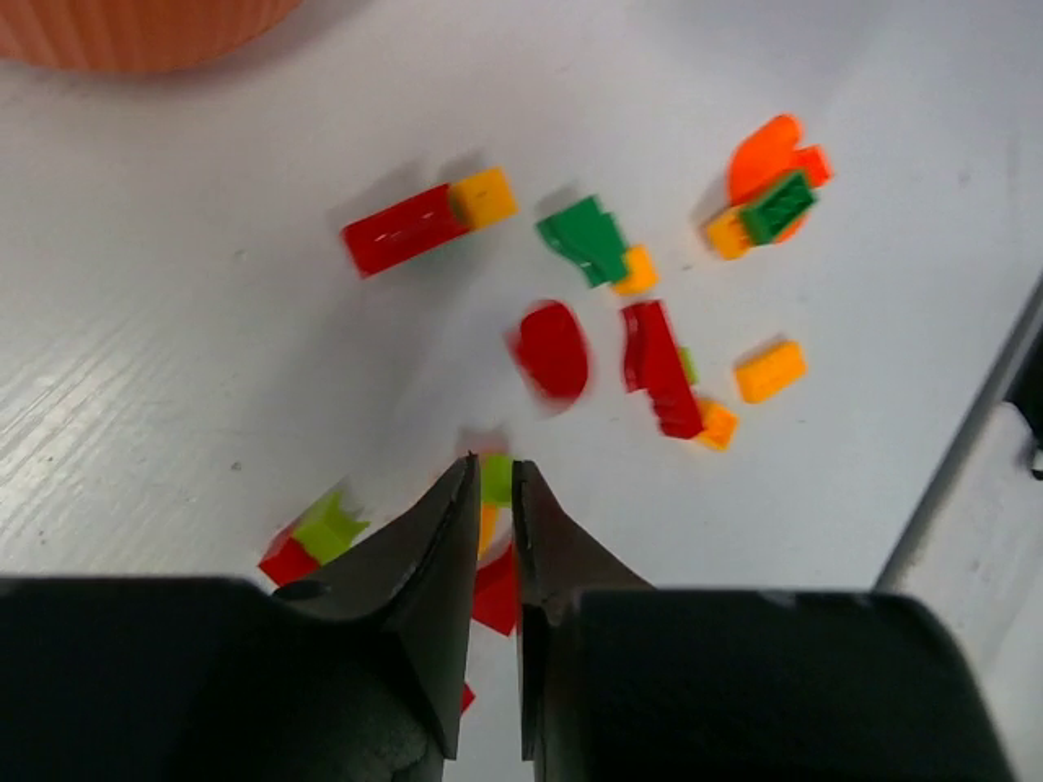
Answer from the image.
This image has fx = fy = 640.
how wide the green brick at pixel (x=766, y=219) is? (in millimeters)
16
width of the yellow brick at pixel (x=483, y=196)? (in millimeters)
18
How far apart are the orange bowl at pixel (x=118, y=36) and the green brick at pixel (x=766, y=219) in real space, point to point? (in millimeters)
213
